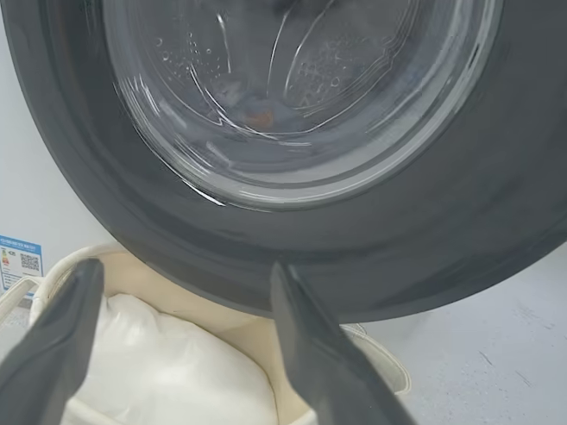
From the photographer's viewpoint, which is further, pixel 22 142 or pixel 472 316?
pixel 472 316

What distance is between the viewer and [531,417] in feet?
2.486

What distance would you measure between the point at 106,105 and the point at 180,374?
33.2 cm

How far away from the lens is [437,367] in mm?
786

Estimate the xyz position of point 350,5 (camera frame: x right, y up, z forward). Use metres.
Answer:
(0.061, 0.195, 0.424)

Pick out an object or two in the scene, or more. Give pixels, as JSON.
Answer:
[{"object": "washing machine door", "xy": [469, 184]}]

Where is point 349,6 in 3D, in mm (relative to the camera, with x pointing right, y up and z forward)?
(59, 194, 424)

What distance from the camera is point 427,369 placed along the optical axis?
775mm

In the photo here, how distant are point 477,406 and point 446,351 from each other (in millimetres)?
109

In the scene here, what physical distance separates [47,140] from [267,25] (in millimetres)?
256

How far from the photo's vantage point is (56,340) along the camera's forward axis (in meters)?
0.072

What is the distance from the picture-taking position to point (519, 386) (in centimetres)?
81.1

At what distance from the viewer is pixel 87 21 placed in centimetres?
37.8

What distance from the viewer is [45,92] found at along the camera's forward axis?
0.387 metres

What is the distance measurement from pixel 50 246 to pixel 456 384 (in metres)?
0.692

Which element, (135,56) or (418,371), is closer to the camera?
(135,56)

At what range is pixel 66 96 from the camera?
393 millimetres
